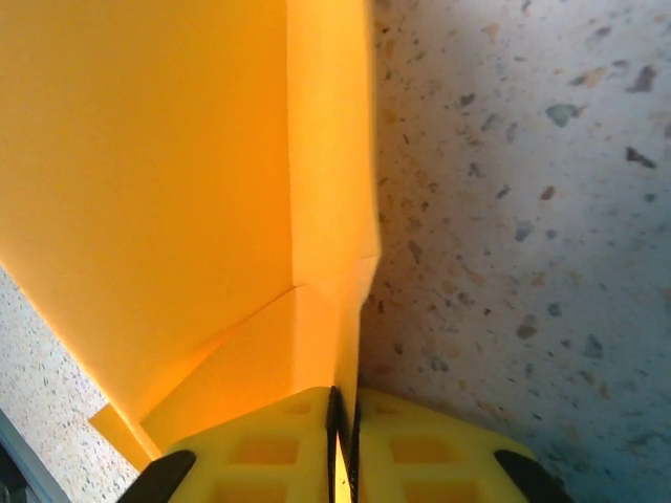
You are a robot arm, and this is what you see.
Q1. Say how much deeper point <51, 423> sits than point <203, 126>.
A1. 0.147 m

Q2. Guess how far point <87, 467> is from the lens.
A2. 0.208 m

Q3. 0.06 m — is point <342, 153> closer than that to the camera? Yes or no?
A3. no

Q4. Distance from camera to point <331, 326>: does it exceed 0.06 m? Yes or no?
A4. yes

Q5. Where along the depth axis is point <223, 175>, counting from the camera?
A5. 0.087 m

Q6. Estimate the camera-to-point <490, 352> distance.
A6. 0.073 m

